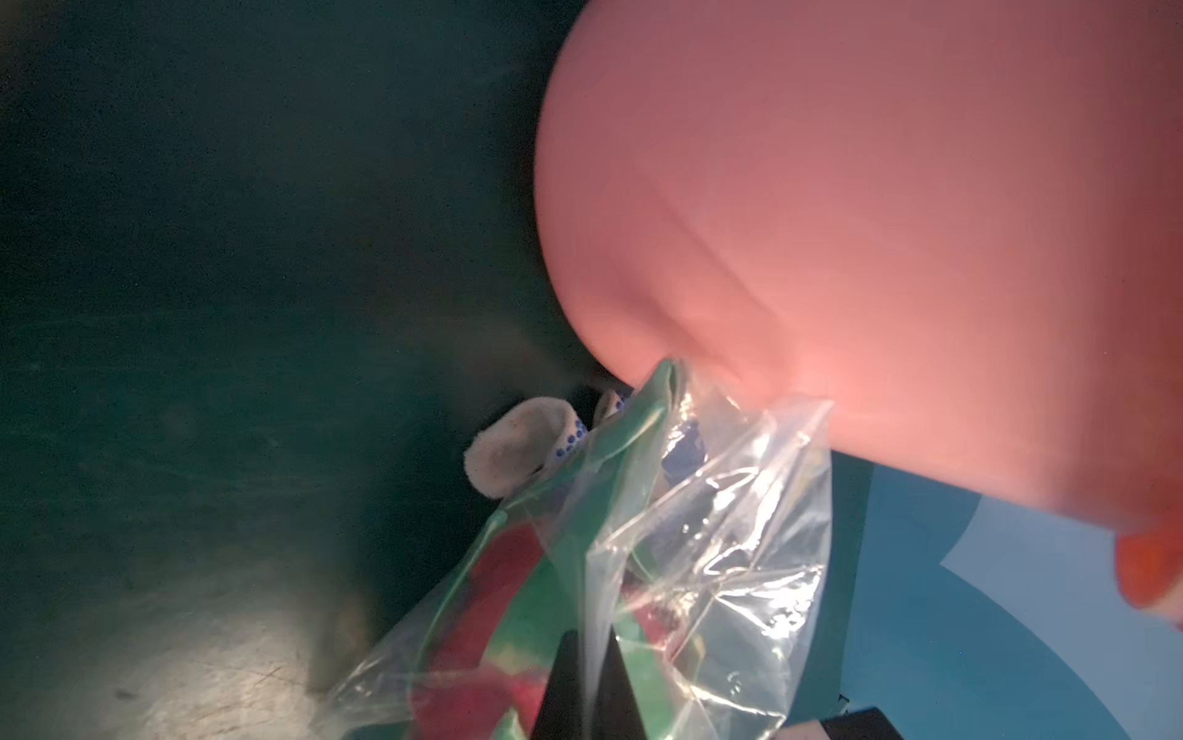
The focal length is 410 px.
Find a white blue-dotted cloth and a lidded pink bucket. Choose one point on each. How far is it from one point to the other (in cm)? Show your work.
White blue-dotted cloth: pixel (512, 441), depth ≈ 16.9 cm
Lidded pink bucket: pixel (832, 224), depth ≈ 8.7 cm
Gap across the image ≈ 9.7 cm
Depth gap = 16.9 - 8.7 = 8.2 cm
Total distance = √(gap across the image² + depth gap²) = √(9.7² + 8.2²) = 12.7 cm
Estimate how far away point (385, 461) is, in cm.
14.7
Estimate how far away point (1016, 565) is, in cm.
46.3
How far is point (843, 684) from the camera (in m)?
0.59
